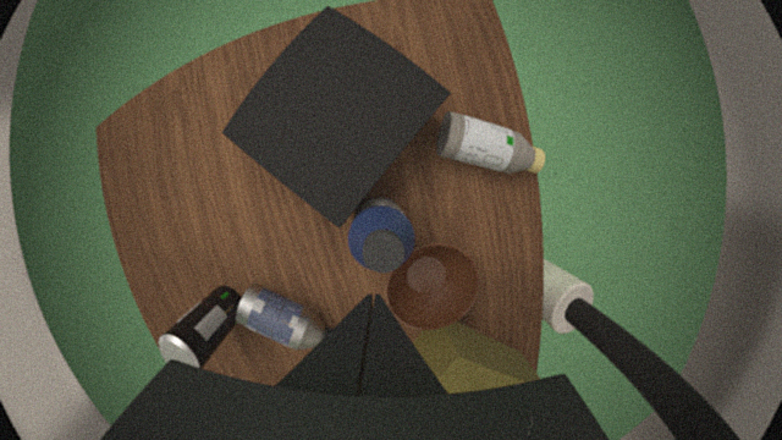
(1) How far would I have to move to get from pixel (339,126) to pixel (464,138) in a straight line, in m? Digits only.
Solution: 0.121
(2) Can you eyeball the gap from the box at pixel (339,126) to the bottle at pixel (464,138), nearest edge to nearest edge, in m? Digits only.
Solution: 0.013
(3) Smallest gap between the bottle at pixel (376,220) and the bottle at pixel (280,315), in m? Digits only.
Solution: 0.102
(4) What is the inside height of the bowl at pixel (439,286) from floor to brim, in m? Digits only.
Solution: 0.041
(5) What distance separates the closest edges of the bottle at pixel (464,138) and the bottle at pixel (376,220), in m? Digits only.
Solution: 0.068
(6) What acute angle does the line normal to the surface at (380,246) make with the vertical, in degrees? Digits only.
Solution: 0
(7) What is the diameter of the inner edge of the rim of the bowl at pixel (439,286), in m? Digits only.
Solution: 0.100
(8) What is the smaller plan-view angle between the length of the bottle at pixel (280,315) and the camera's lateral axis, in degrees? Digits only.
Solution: 26
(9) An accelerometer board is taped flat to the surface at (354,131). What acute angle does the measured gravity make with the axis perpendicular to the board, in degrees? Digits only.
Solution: 0
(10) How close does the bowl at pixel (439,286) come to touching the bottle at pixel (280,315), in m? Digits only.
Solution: 0.077
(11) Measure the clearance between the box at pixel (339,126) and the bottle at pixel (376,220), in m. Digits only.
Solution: 0.005
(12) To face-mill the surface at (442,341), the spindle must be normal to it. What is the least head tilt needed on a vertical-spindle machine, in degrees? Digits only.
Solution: 90
